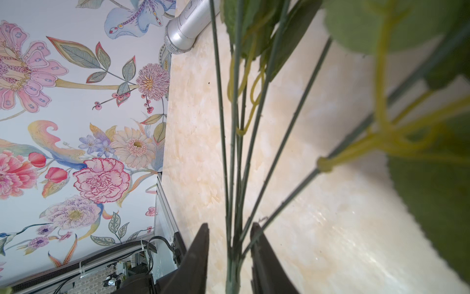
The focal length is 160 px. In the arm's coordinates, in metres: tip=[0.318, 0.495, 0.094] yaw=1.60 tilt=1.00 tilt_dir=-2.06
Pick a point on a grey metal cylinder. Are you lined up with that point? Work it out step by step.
Grey metal cylinder: at (188, 25)
Going straight down, the gripper lands at: (231, 234)
Offset right in the picture ~ -0.151 m
Offset up in the picture ~ 0.200 m
Picture right, in the arm's axes = (cos(yaw), sin(yaw)) = (cos(1.60), sin(1.60)) = (-0.029, 1.000)
Picture up, in the arm's axes = (-sin(yaw), cos(yaw)) = (-1.000, -0.029)
Move = offset right * picture right + offset up * picture up = -0.151 * (-0.029, 1.000) + 0.200 * (-1.000, -0.029) = (-0.196, -0.157) m
New position = tip + move = (0.318, 0.495) + (-0.196, -0.157) = (0.122, 0.338) m
Length of the move = sqrt((-0.196)**2 + (-0.157)**2) = 0.251 m
Lined up (within 0.02 m)? 0.251 >= 0.02, so no
